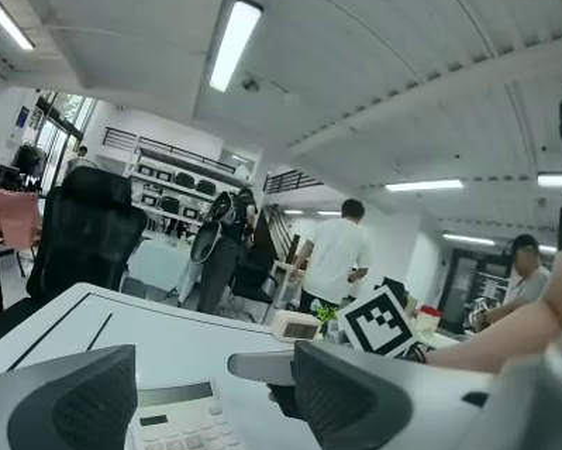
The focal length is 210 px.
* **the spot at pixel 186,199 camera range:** 113.8 inches.
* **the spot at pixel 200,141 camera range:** 278.8 inches.
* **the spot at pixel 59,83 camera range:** 74.5 inches.
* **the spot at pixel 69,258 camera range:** 24.3 inches.
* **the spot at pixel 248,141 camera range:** 140.9 inches.
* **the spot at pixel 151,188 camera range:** 102.8 inches.
